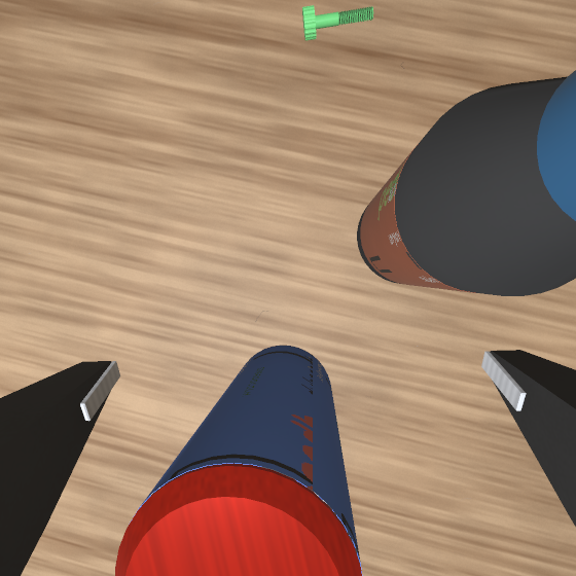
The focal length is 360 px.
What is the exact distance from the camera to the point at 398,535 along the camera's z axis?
0.670ft

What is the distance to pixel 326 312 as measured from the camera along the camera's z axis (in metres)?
0.202

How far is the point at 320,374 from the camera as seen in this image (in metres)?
0.172

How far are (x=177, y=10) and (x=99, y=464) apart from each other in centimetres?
26.4

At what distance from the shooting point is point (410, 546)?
0.670 ft

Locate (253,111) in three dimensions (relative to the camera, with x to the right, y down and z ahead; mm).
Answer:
(-19, -98, 200)

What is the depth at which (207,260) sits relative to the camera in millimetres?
205

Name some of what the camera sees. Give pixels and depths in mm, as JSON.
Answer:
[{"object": "can", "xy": [253, 484], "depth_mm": 72}, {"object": "bottle", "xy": [483, 196], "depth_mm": 72}, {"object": "bolt", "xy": [331, 19], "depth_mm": 186}]

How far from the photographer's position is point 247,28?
199 mm

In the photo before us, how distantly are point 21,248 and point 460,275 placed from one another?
236 millimetres

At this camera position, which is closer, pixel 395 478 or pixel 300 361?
pixel 300 361

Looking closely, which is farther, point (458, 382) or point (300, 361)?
point (458, 382)

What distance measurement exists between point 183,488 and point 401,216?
8.5 cm

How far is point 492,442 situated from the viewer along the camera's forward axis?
0.199 m

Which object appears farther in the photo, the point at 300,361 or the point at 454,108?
the point at 300,361

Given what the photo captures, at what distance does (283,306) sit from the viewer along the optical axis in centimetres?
20.3

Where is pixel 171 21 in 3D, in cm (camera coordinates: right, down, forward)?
(-6.5, -14.9, 20.1)
